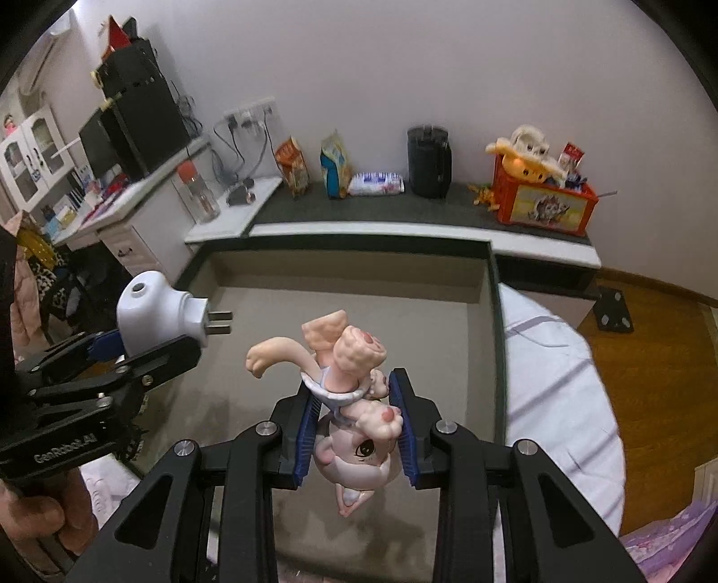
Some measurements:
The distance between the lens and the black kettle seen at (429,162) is 73.0cm.
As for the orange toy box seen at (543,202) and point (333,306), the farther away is the orange toy box seen at (543,202).
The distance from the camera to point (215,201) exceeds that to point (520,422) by 76.4cm.
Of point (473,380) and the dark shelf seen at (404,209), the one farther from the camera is the dark shelf seen at (404,209).
